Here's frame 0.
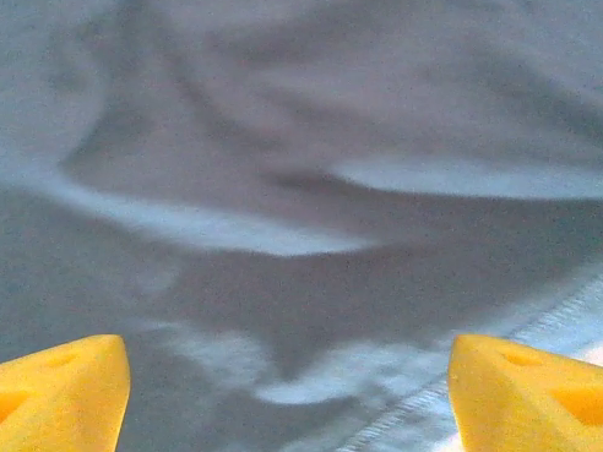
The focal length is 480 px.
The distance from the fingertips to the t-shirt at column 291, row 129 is 11 cm.
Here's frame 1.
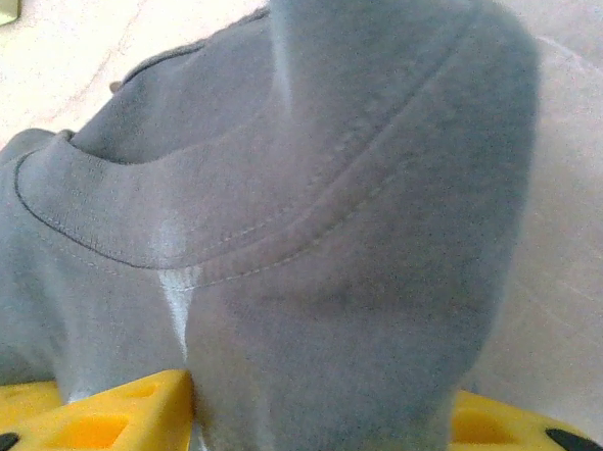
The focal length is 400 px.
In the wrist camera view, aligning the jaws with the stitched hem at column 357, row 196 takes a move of 2 cm right and 5 cm up.
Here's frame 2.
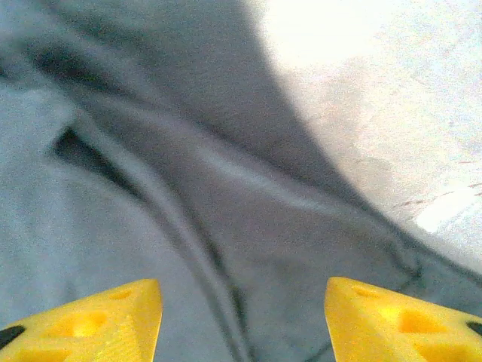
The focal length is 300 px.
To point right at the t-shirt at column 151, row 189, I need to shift 4 cm left and 1 cm up.
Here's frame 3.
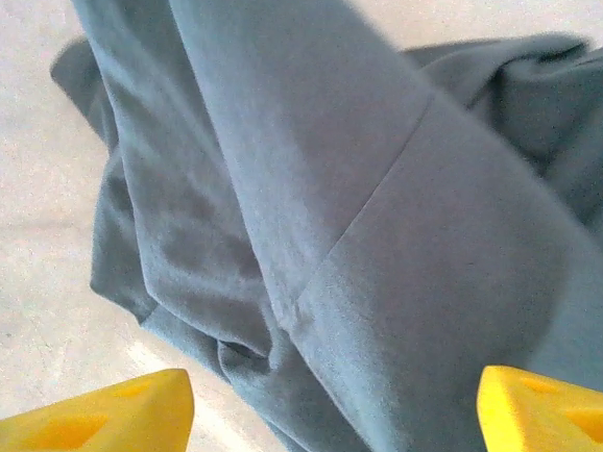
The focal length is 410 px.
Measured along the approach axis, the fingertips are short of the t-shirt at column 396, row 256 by 5 cm.
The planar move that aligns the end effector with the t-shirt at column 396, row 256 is 2 cm right and 1 cm up.
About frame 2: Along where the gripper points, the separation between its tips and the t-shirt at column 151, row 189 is 5 cm.
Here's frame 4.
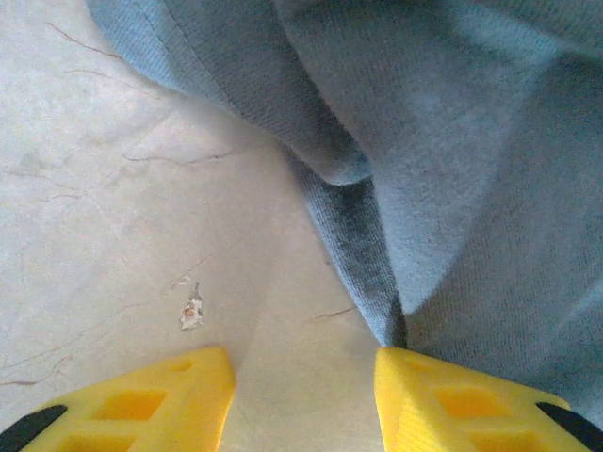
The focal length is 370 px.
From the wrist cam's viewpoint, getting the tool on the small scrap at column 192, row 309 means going up.
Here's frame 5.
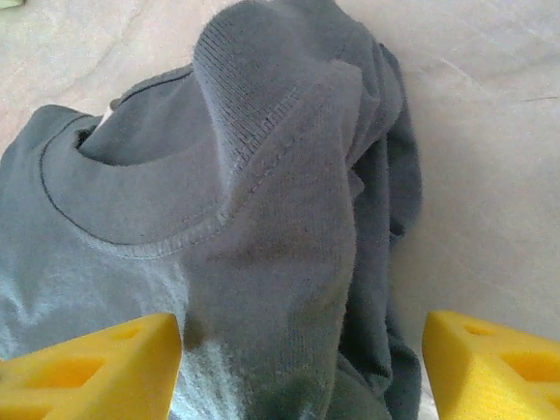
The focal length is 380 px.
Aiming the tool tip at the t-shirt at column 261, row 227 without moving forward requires 1 cm left and 3 cm up.
